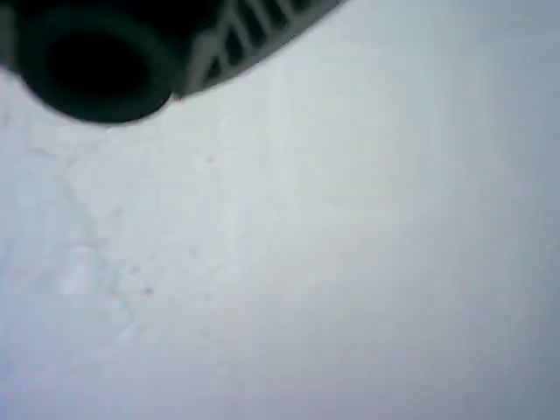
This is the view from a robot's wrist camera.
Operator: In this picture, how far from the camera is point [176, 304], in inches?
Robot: 10.8 in.
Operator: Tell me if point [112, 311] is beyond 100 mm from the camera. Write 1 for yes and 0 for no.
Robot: 1
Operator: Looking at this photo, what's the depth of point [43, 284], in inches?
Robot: 10.7 in.
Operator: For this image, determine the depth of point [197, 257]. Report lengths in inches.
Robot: 10.6 in.
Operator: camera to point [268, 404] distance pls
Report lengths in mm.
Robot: 282 mm.
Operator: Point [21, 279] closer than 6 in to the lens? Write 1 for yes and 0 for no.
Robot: 0
